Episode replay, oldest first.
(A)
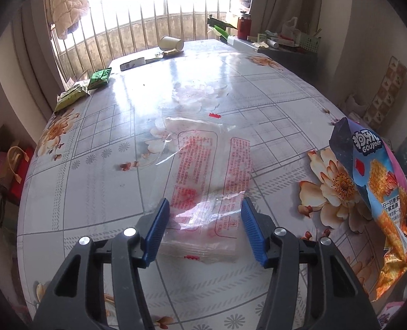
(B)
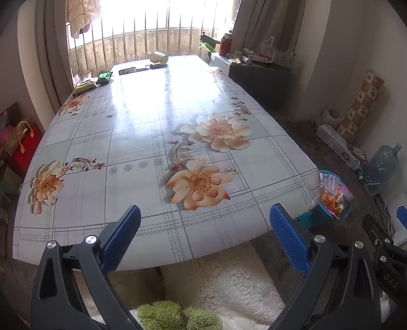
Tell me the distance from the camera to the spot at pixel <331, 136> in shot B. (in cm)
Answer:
102
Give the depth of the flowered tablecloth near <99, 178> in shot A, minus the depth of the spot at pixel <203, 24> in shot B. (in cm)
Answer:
-137
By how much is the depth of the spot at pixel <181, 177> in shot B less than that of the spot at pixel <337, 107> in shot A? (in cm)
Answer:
78
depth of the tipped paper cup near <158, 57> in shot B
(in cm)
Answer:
68
